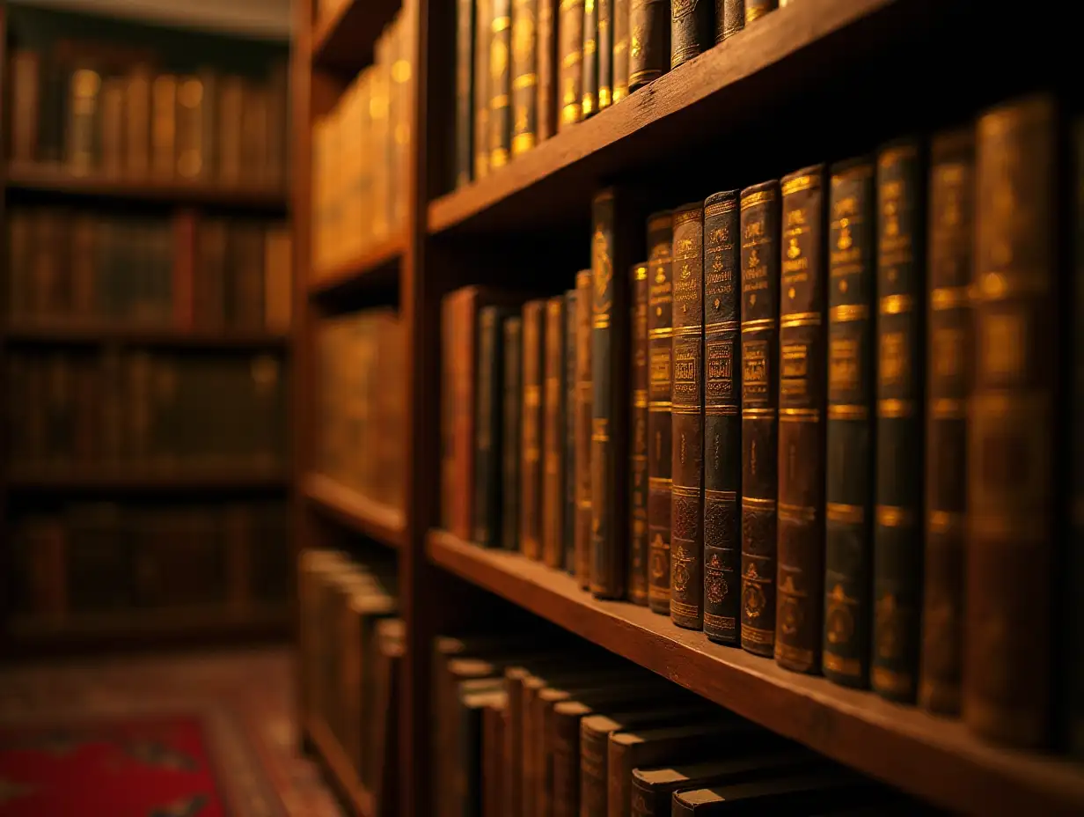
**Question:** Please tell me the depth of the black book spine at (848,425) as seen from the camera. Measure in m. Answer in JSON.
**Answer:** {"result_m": 0.701}

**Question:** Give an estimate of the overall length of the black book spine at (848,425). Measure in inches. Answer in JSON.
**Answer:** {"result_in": 9.8}

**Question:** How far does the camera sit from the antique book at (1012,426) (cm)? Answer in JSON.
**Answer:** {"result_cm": 62.2}

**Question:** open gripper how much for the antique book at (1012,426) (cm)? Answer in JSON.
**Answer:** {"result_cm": 3.5}

